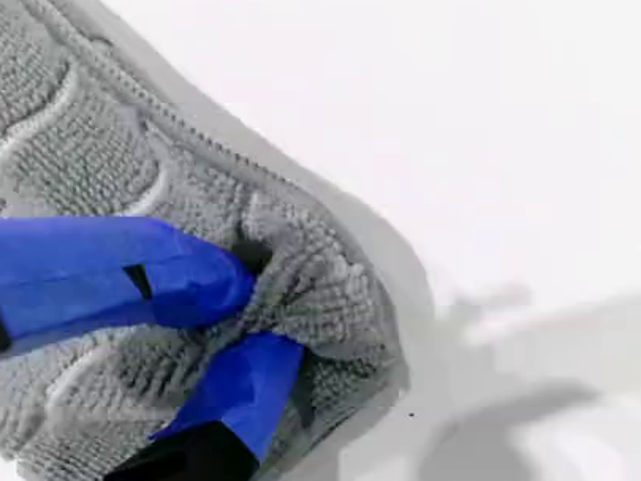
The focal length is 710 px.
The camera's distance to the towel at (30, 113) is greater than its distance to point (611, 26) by 0.029 m.
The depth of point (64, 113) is 0.153 m.
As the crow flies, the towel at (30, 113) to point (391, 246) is 0.080 m.
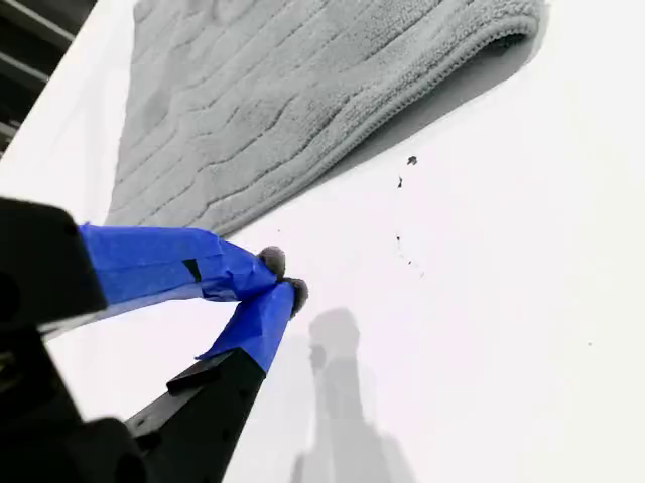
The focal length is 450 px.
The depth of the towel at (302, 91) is 0.207 m.
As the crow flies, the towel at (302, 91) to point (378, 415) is 0.142 m.
